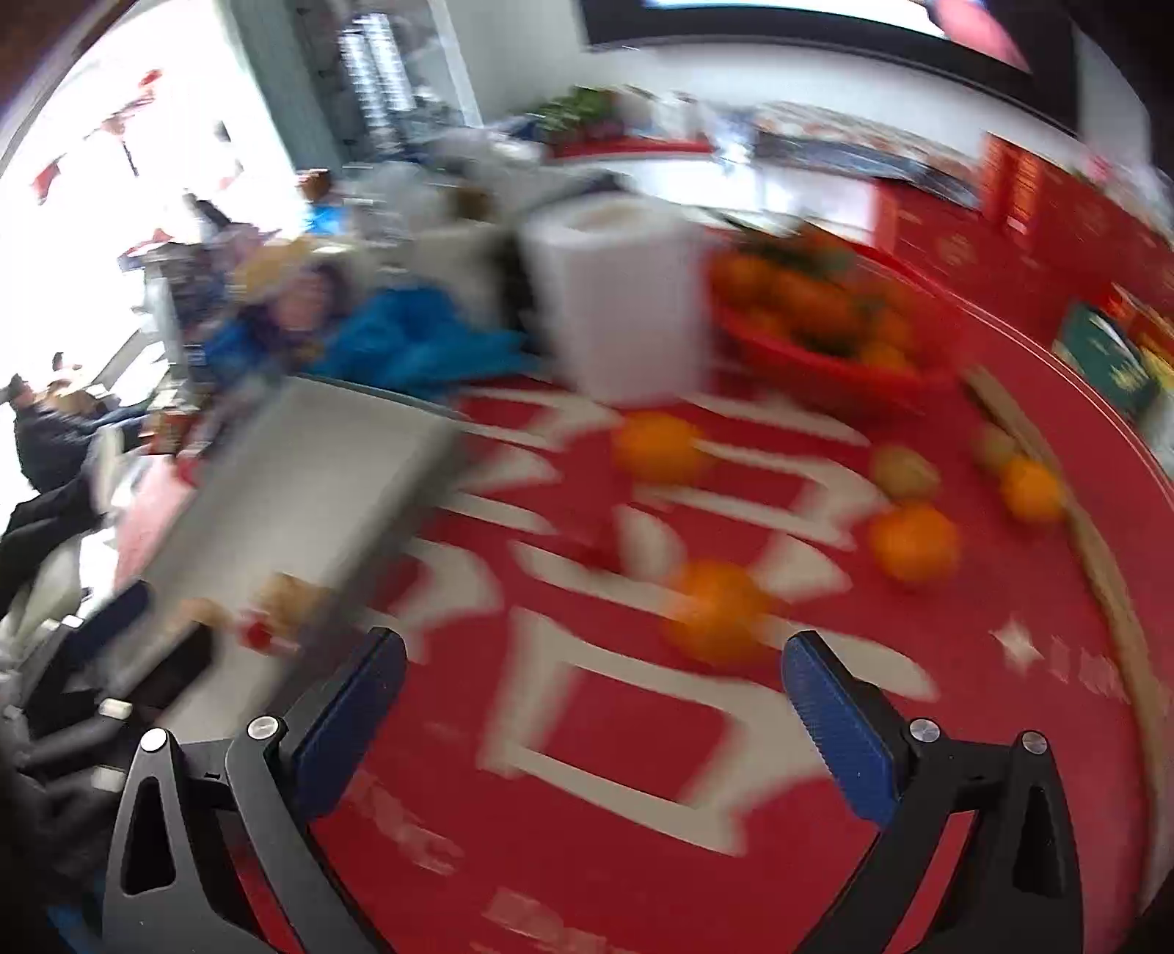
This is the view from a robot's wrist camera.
Compute the depth of the paper roll located at (613, 263) in camera coordinates. Give it in cm. Answer: 18.2
How wide does the small orange located at (654, 445) measure in cm? Answer: 3.9
Q: distance between the smoother orange located at (915, 541) and the paper roll located at (613, 263) in cm? Answer: 17.2
